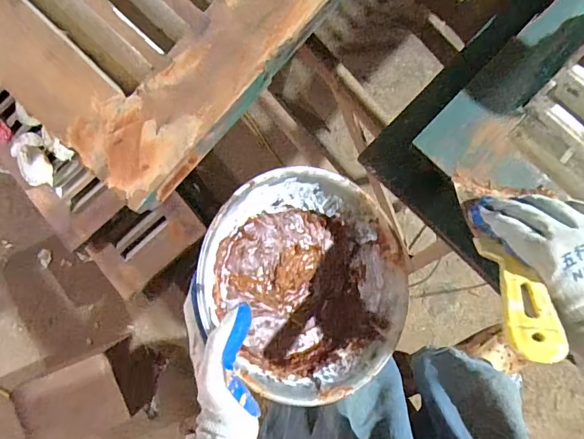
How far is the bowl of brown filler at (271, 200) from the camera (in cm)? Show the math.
Endpoints: (301, 165), (301, 405)
Real size ≈ 24.1 cm
Size in pixels = 405 - 165 = 240 px
Focal length ≈ 440 px
Depth = focal length × real size / size in pixels = 440 × 24.1 / 240 = 44.2 cm
